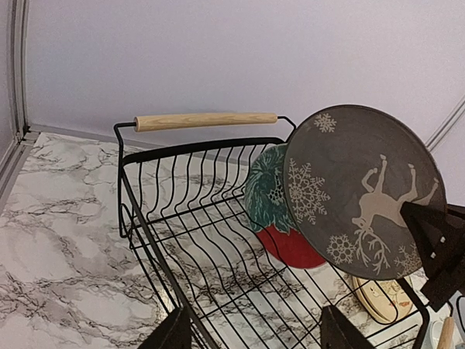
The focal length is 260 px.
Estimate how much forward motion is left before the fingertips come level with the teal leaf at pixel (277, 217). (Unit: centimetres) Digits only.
34.3
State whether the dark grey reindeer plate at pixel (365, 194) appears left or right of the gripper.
right
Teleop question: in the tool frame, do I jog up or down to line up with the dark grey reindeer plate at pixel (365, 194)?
down
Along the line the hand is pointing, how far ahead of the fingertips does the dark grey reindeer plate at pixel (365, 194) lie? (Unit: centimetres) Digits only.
18.5
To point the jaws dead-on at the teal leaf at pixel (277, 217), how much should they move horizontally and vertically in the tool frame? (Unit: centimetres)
4.1 right, 16.1 down
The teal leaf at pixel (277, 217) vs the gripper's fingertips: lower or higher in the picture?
higher
